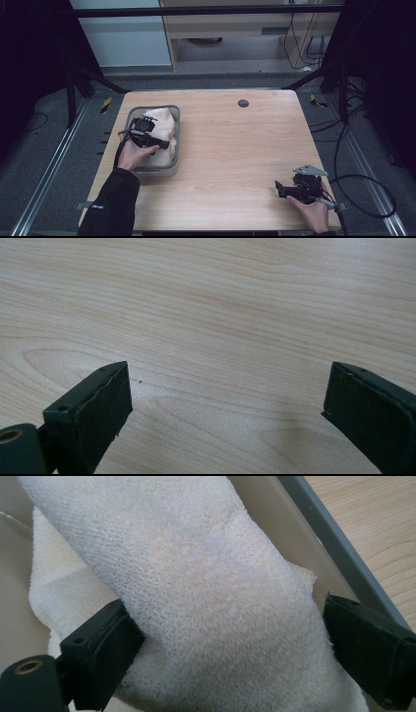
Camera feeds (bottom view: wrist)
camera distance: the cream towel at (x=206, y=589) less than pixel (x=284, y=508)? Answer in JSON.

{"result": true}

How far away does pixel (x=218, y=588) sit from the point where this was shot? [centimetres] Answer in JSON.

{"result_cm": 8}

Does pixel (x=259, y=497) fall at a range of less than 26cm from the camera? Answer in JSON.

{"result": true}

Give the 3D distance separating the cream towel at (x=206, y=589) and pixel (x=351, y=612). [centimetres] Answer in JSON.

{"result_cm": 5}

